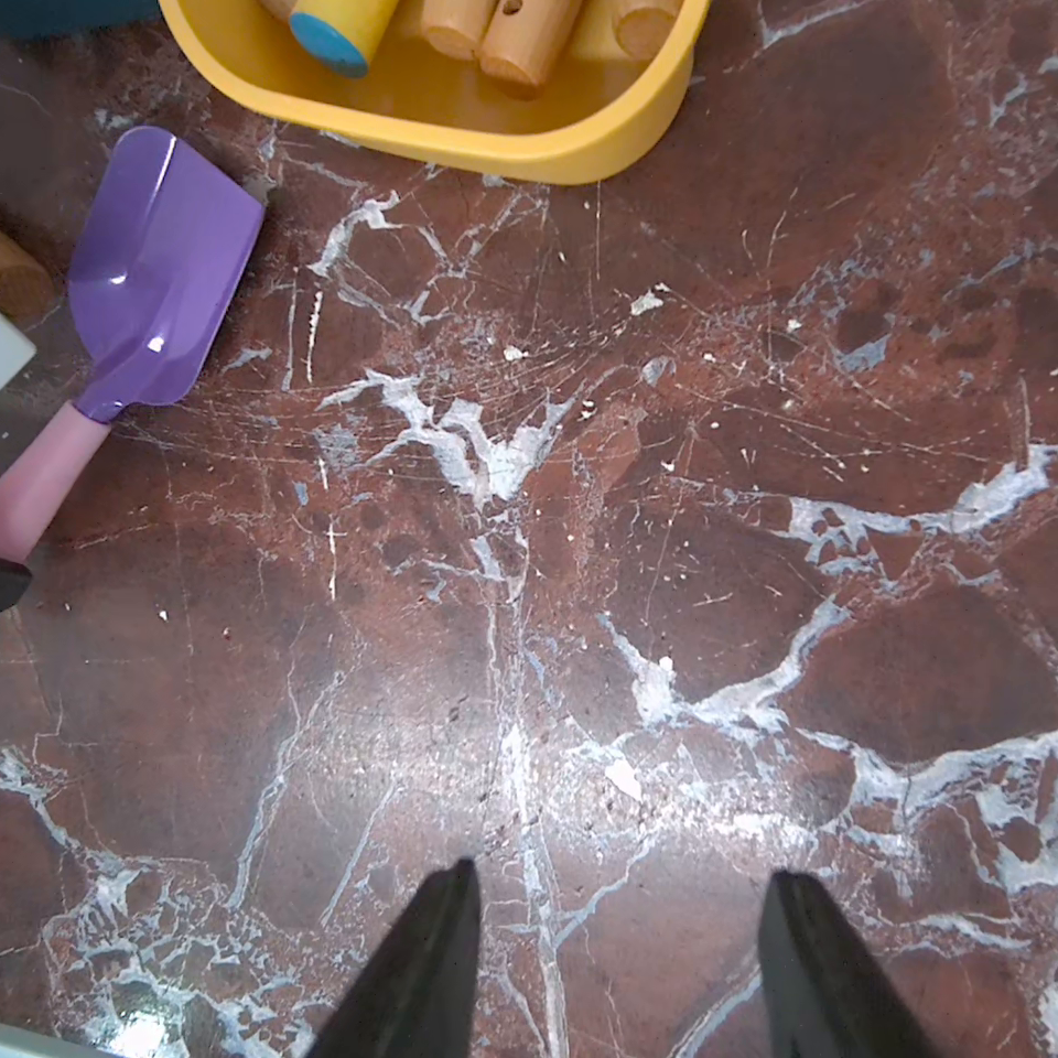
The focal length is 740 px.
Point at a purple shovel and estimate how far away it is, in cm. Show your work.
Location: (173, 218)
Edges: (40, 537), (200, 157)
Apparent span = √((200 − 40)² + (537 − 157)²) = 412 px
Physical span ≈ 15.2 cm
Depth = focal length × physical span ÷ apparent span = 740 × 15.2 ÷ 412 = 27.3 cm
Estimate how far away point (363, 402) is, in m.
0.281
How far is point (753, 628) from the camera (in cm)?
26.1
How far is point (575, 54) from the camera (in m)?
0.254
